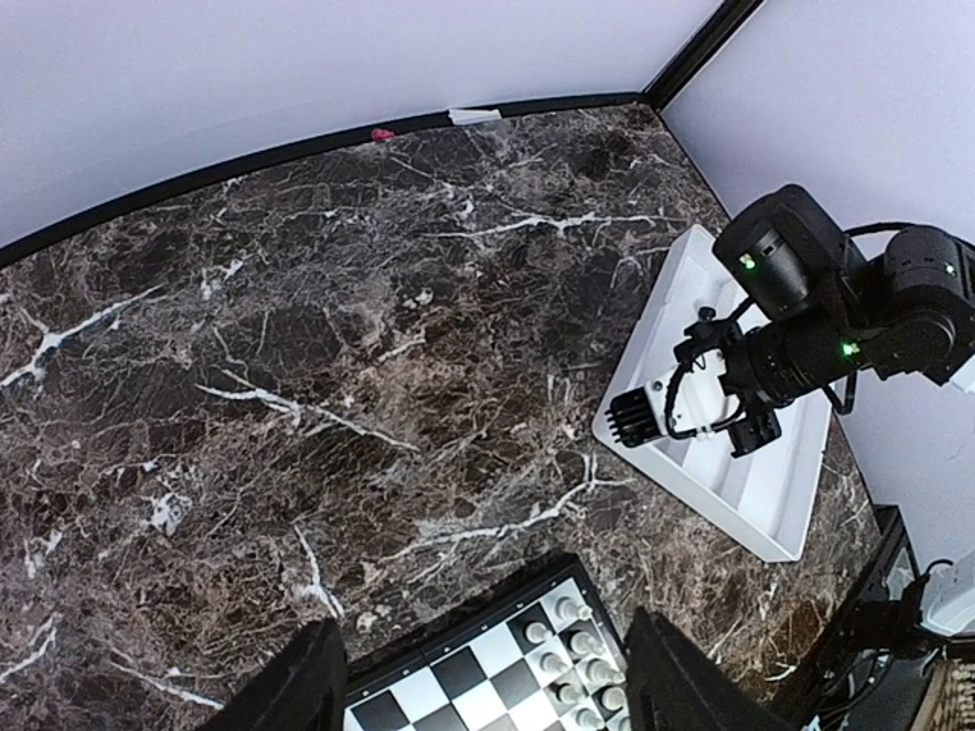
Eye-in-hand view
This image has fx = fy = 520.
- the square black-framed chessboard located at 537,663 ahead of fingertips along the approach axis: 164 mm
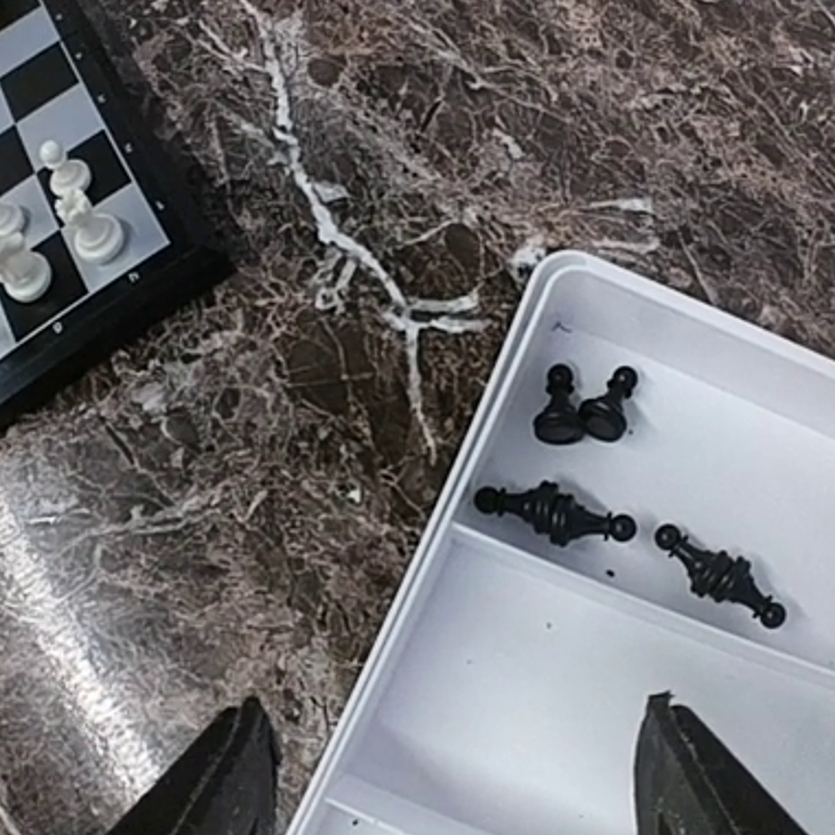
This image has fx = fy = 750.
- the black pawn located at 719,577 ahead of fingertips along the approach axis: 97 mm
